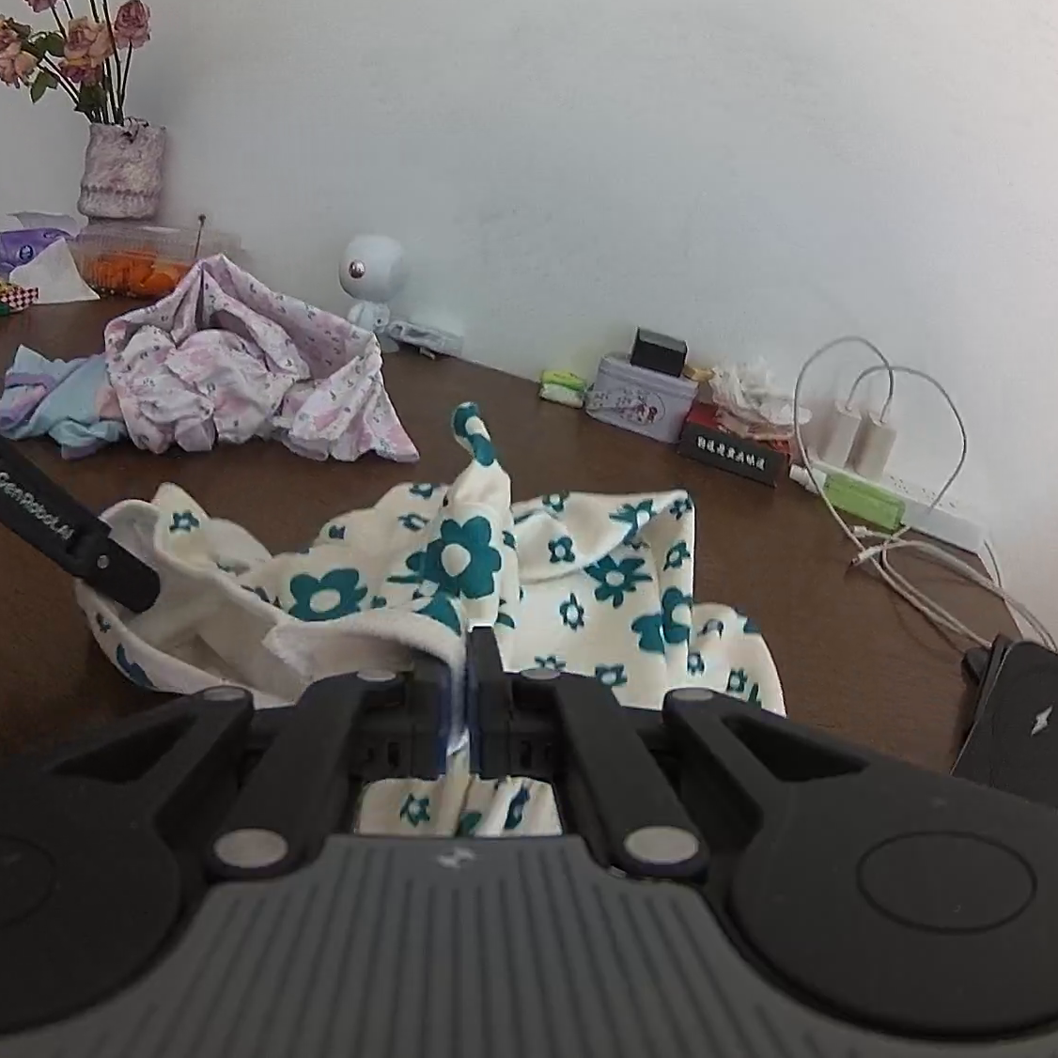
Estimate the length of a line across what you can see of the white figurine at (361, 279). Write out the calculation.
Real size: about 6.9 cm
Edges: (339, 272), (398, 291)
Size in pixels = sqrt((398 - 339)^2 + (291 - 272)^2) = 62 px
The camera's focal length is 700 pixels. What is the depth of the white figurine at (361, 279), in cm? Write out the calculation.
Depth = focal length * real size / size in pixels = 700 * 6.9 / 62 = 77.9 cm
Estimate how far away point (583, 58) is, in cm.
66.5
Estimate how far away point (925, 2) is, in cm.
47.9
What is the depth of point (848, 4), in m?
0.520
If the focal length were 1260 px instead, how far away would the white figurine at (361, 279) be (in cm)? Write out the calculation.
Depth = focal length * real size / size in pixels = 1260 * 6.9 / 62 = 140.2 cm
